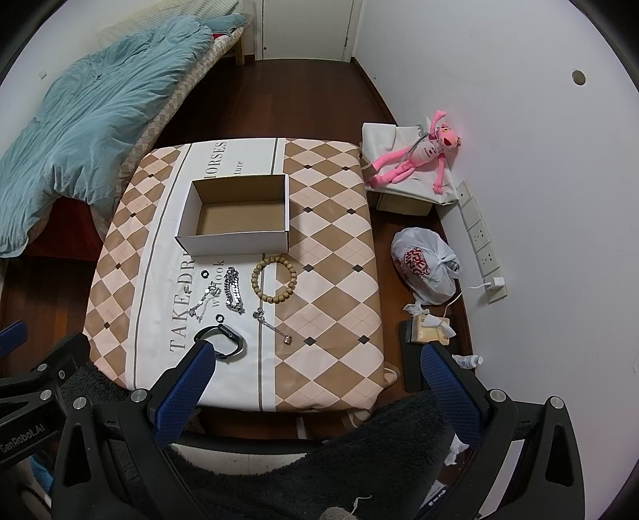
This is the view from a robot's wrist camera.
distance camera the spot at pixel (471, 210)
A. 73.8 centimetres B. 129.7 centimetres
A.
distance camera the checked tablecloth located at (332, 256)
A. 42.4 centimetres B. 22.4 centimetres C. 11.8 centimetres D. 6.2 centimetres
A.
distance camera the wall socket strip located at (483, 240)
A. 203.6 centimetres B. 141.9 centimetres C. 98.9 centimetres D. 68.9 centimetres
D.
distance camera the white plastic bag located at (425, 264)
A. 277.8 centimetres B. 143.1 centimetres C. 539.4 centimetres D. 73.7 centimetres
D.
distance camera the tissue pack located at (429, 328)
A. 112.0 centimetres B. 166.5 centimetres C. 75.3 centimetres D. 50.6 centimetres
C.
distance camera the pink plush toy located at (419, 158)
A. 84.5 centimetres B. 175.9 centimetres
A.
